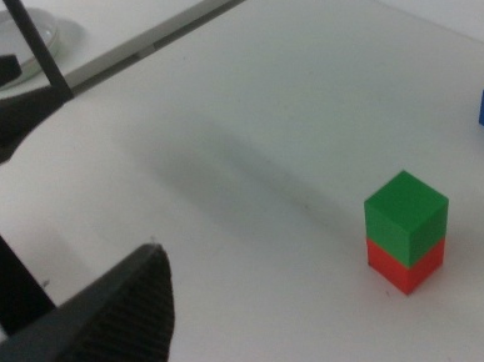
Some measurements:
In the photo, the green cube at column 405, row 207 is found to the right of the gripper.
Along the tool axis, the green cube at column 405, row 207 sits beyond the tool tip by 12.1 inches.
